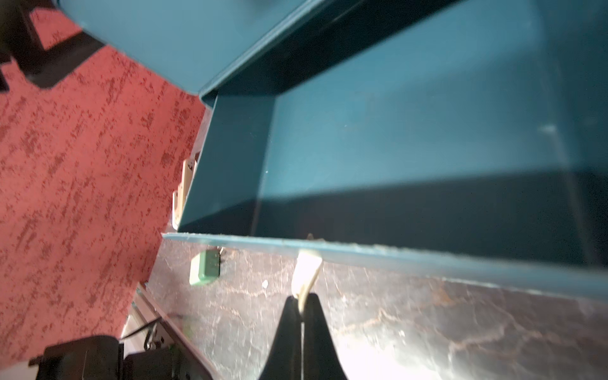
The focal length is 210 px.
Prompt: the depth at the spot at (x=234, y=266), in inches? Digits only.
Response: 12.5

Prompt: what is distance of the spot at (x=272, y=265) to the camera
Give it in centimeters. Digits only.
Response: 26.7

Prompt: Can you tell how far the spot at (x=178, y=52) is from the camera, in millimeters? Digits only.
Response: 122

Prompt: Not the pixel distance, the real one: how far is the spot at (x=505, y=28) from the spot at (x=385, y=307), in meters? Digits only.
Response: 0.178

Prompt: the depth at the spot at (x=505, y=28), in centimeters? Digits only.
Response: 9.6

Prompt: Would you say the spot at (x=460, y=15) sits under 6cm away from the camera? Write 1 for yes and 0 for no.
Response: 0

